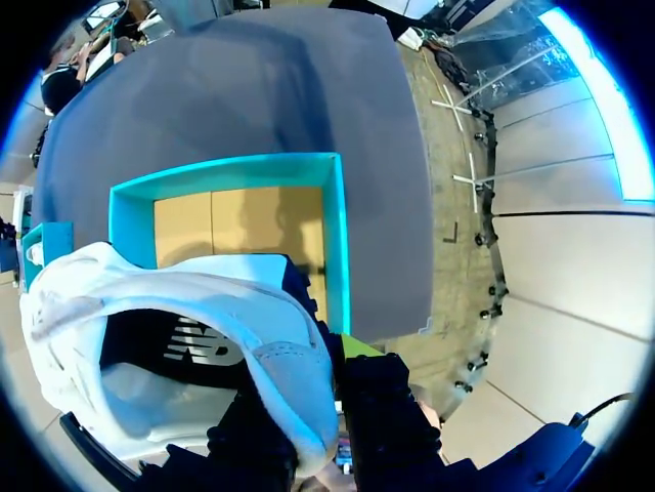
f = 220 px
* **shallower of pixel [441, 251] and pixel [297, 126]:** pixel [297, 126]
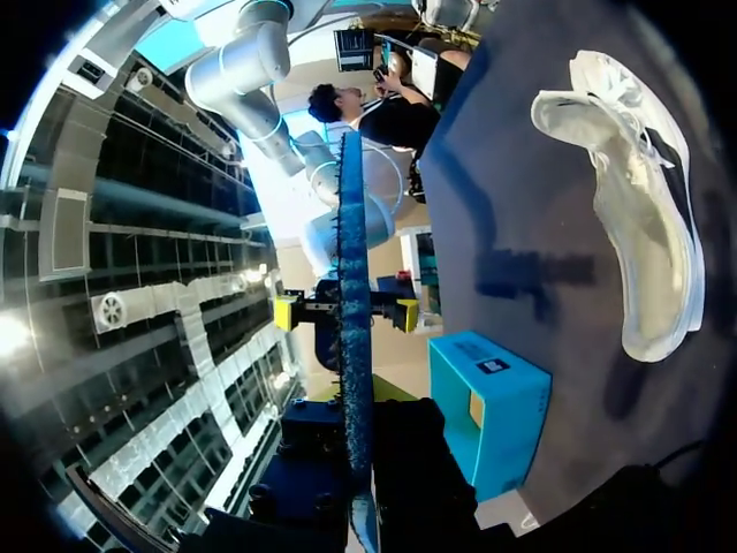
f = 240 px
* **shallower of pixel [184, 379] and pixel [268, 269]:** pixel [184, 379]
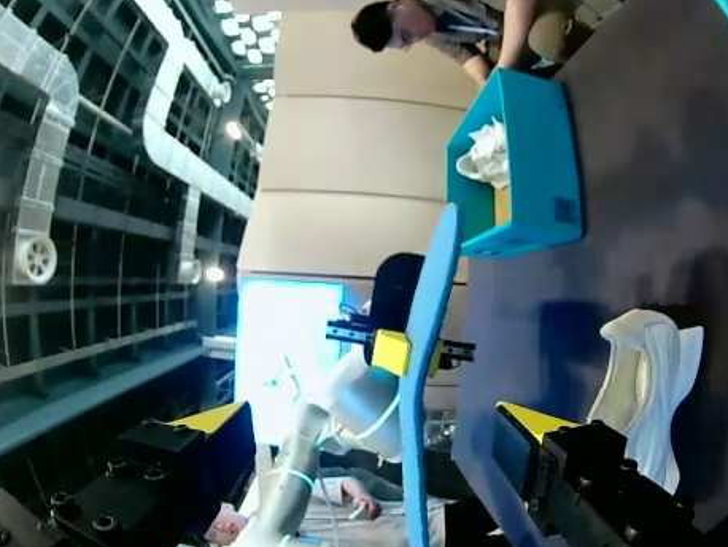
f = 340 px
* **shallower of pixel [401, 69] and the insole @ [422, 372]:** insole @ [422, 372]
